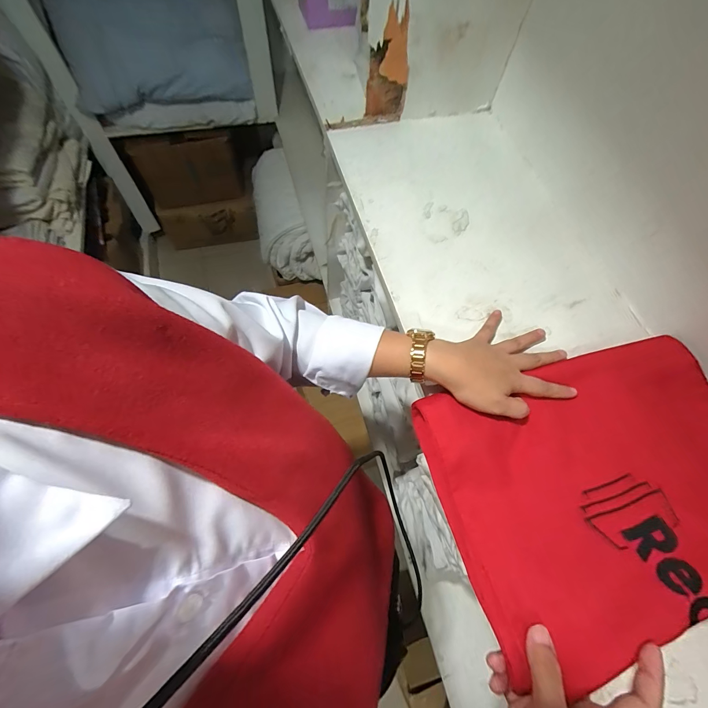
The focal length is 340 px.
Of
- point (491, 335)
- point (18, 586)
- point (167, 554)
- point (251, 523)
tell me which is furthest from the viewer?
point (491, 335)

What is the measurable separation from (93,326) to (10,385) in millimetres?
44

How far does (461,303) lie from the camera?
17.20 inches

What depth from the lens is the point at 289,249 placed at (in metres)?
1.25

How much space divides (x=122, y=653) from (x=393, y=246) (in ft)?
1.50

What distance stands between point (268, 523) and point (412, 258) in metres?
0.37

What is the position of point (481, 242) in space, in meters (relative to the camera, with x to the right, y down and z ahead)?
(0.180, -0.158, 0.477)

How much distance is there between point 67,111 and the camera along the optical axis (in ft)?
4.12

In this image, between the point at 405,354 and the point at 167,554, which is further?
the point at 405,354

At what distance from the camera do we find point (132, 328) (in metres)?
0.19

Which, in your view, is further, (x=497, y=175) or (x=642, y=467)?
(x=497, y=175)

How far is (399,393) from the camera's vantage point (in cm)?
65.2

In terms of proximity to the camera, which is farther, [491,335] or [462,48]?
[462,48]

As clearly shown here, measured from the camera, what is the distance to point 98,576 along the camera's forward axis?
0.14 m

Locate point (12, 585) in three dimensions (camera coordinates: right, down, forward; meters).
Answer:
(-0.108, 0.073, 0.107)

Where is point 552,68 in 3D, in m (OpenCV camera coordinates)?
(0.334, -0.481, 0.570)

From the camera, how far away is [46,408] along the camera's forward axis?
151 mm

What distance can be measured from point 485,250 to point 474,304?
0.301 ft

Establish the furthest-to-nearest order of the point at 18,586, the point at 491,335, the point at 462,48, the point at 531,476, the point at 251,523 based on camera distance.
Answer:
the point at 462,48 → the point at 491,335 → the point at 531,476 → the point at 251,523 → the point at 18,586

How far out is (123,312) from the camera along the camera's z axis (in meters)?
0.19

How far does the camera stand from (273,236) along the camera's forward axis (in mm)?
1268

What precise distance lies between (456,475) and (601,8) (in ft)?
2.39

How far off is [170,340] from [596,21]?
2.548ft
